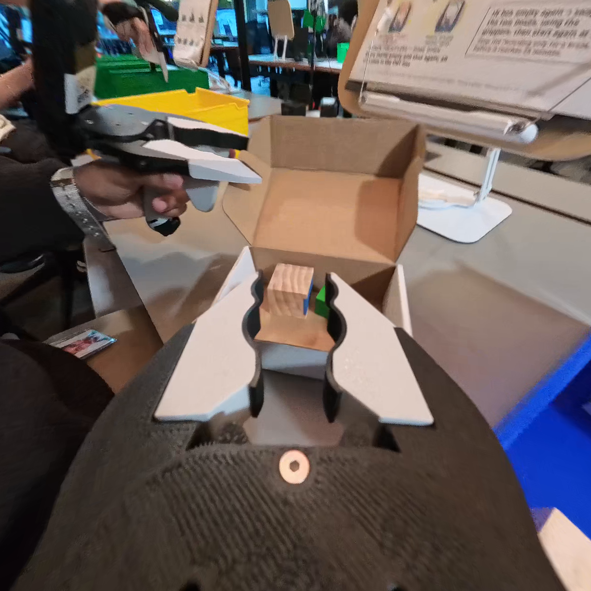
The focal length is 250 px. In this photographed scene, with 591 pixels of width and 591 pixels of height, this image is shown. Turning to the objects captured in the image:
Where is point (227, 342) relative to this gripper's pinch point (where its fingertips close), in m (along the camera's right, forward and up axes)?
(-0.023, -0.068, -0.030)

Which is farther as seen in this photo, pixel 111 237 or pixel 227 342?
pixel 111 237

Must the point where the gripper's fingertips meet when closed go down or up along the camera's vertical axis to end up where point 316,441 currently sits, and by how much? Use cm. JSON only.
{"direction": "down", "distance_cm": 12.2}

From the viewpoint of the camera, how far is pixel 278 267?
0.25m

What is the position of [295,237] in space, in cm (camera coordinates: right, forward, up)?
(0.0, 25.5, 6.0)

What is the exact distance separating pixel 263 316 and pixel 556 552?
0.773 ft

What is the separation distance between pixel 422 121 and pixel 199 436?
1.285ft

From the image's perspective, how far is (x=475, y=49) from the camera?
25.9 centimetres

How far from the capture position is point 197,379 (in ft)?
0.24

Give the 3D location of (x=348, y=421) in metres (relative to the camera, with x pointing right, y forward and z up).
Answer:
(0.015, 0.073, -0.037)

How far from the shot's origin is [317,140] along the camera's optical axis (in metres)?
0.26

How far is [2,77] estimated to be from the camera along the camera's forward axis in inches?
29.26

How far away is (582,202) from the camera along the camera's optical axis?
431 mm

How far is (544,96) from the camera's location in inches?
9.11

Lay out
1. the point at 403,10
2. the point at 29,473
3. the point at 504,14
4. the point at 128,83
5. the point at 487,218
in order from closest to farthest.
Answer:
1. the point at 29,473
2. the point at 504,14
3. the point at 403,10
4. the point at 487,218
5. the point at 128,83

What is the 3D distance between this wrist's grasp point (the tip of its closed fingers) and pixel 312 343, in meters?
0.11

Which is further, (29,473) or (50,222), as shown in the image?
(50,222)

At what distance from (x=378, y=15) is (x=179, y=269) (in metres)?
0.42

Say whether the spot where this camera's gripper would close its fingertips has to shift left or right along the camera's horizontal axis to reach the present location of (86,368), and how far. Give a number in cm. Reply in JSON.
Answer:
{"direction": "left", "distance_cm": 23.2}

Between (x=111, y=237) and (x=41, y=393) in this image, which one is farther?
(x=111, y=237)

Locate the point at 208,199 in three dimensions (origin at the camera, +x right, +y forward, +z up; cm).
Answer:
(-8.8, 25.1, 9.7)

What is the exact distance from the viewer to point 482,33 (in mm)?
254

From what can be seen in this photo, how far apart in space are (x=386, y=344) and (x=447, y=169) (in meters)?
0.61

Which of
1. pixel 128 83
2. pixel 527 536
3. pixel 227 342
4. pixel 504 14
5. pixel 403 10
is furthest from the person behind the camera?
pixel 128 83

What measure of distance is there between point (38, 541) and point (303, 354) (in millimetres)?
213

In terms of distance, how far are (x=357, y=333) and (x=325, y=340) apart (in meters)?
0.16

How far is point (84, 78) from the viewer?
0.20 m
